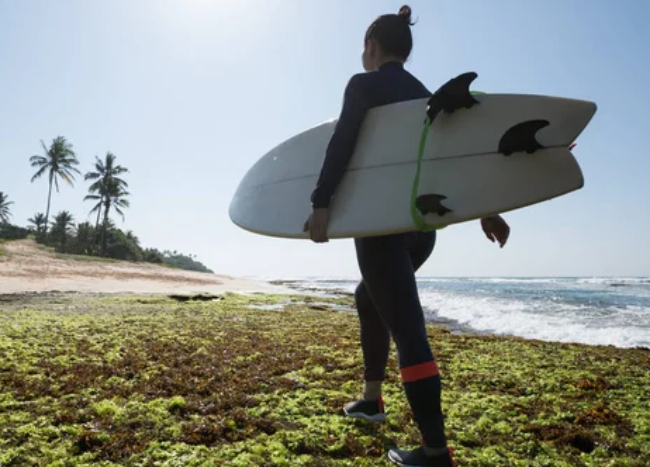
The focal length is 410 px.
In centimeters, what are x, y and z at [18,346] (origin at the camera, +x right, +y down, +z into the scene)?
(-316, 117, 447)

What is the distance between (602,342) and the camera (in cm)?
989

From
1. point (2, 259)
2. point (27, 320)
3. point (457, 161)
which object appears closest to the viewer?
point (457, 161)

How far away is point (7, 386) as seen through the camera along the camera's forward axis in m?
3.18

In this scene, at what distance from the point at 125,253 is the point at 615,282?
213ft

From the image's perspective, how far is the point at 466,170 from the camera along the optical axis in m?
2.44

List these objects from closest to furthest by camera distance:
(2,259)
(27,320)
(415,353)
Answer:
(415,353) < (27,320) < (2,259)

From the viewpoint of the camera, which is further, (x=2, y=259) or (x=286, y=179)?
(x=2, y=259)

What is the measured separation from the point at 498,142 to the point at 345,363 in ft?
9.28

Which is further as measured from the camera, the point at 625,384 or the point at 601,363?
the point at 601,363

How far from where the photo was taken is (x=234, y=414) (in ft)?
9.13

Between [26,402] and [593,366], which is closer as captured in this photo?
[26,402]

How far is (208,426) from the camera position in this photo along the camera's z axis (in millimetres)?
2556

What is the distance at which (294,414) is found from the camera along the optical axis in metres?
2.85

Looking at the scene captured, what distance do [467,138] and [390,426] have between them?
6.23 ft

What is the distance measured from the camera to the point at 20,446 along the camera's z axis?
2248mm

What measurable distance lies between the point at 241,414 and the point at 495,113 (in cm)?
255

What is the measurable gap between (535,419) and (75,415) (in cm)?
299

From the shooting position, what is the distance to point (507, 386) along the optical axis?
11.6 feet

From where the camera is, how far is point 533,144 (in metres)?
2.28

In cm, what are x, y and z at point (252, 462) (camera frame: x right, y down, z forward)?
(-36, 116, 214)

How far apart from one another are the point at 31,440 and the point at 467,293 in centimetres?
3334

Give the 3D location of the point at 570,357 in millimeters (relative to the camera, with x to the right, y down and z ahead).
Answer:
(2934, 1477, 4754)
